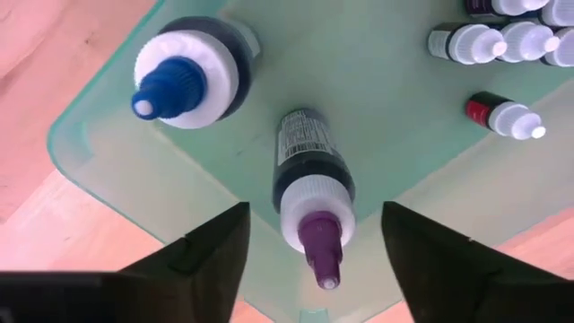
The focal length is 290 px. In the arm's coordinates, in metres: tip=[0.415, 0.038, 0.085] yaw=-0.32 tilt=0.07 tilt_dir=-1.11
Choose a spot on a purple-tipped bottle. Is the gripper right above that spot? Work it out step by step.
Purple-tipped bottle: pixel (311, 202)
Where the gripper would land: (316, 215)
Offset right in the picture ≈ -0.003 m
Offset up in the picture ≈ 0.009 m
Picture right, in the arm's axes = (cos(yaw), sin(yaw)) = (cos(-0.32), sin(-0.32)) = (0.949, -0.315)
Picture up, in the arm's axes = (-sin(yaw), cos(yaw)) = (0.315, 0.949)
Move = offset right × picture right + offset up × picture up = -0.003 × (0.949, -0.315) + 0.009 × (0.315, 0.949) = (0.000, 0.009) m
Target = tip + move = (0.415, 0.038) + (0.000, 0.009) = (0.415, 0.047) m
Distance to move = √(0.000² + 0.009²) = 0.009 m
Lined up (within 0.02 m)? 0.009 < 0.02, so yes
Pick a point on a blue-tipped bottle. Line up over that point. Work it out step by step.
Blue-tipped bottle: pixel (184, 72)
Where the gripper would land: (316, 215)
Offset right in the picture ≈ -0.037 m
Offset up in the picture ≈ 0.054 m
Picture right, in the arm's axes = (cos(yaw), sin(yaw)) = (cos(-0.32), sin(-0.32)) = (0.949, -0.315)
Picture up, in the arm's axes = (-sin(yaw), cos(yaw)) = (0.315, 0.949)
Move = offset right × picture right + offset up × picture up = -0.037 × (0.949, -0.315) + 0.054 × (0.315, 0.949) = (-0.018, 0.063) m
Target = tip + move = (0.415, 0.038) + (-0.018, 0.063) = (0.397, 0.101) m
Distance to move = √((-0.018)² + 0.063²) = 0.066 m
Already lined up (within 0.02 m)? 0.066 ≥ 0.02, so no
